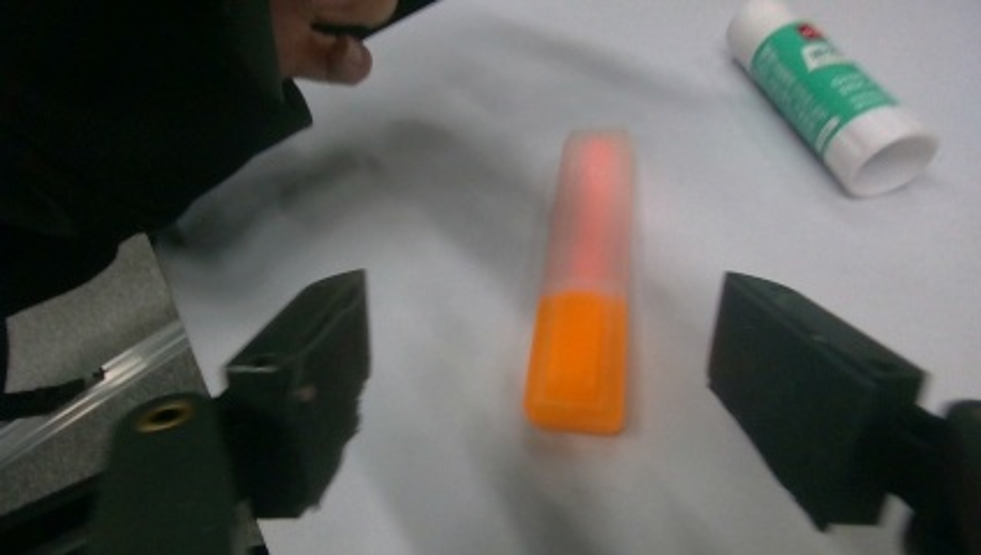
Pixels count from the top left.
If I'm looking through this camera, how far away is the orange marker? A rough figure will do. Approximately 13 cm.
